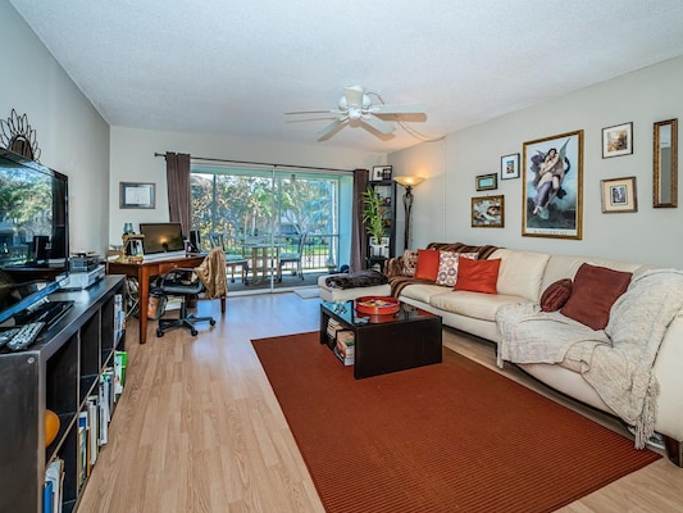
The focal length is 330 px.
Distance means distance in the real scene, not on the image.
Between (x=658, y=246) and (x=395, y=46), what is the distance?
8.58 ft

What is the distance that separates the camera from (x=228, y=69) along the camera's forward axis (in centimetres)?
273

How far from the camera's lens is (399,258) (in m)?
4.70

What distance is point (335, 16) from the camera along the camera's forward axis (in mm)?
2033

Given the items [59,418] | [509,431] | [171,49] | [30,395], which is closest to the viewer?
[30,395]

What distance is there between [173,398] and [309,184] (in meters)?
4.44

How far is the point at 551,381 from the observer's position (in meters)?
2.23

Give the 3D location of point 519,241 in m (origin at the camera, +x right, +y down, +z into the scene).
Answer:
(2.03, -0.17, 3.96)

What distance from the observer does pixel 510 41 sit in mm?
2388

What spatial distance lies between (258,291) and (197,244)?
1325mm

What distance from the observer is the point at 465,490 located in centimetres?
147

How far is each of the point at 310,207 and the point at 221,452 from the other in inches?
189

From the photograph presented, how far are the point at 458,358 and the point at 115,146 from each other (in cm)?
487

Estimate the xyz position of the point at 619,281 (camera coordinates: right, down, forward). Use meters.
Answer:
(1.96, 0.18, 2.49)

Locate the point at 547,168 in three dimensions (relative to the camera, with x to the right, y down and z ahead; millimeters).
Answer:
(2134, -916, 3611)

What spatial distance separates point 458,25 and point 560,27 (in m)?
0.68

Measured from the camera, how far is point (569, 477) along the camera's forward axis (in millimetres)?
1569

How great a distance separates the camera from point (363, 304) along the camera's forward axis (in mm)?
2870

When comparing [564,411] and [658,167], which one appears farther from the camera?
[658,167]

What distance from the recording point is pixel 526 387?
243cm

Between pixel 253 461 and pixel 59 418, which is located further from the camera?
pixel 253 461

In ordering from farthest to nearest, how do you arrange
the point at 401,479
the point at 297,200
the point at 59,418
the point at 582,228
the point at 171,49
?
the point at 297,200
the point at 582,228
the point at 171,49
the point at 401,479
the point at 59,418

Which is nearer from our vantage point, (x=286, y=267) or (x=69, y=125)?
(x=69, y=125)
